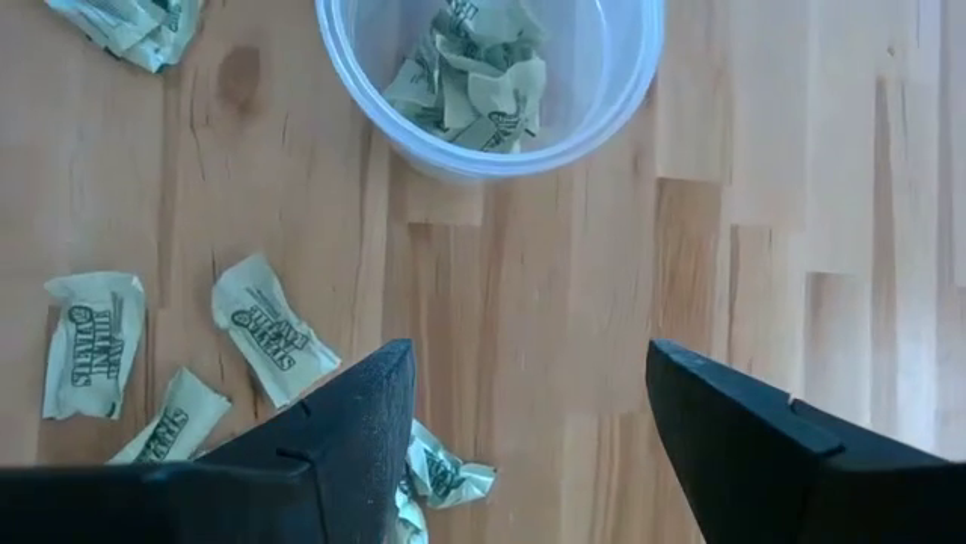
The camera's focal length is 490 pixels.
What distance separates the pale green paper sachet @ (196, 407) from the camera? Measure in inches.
about 7.9 inches
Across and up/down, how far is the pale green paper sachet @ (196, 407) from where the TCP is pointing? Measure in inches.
left by 5.2 inches and down by 2.6 inches
